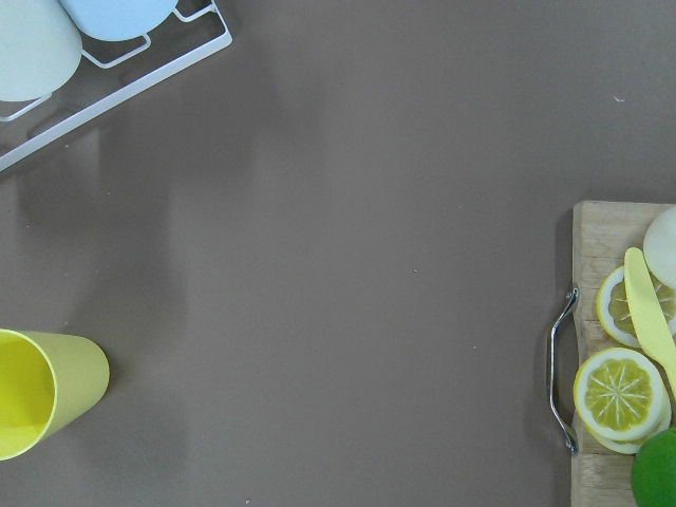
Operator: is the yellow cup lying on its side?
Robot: yes, on its side
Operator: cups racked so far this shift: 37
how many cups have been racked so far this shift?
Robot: 37 cups have been racked so far this shift.
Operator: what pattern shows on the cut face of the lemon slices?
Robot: segments radiating from the center
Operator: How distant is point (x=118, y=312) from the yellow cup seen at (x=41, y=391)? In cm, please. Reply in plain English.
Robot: Estimated: 7.8 centimeters.
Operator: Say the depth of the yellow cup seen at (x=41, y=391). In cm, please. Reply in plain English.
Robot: It's about 35.9 centimeters away.
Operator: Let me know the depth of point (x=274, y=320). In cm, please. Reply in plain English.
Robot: Maybe 36.5 centimeters.
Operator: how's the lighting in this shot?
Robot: Fairly dim and even, with soft shadows on the grey surface.
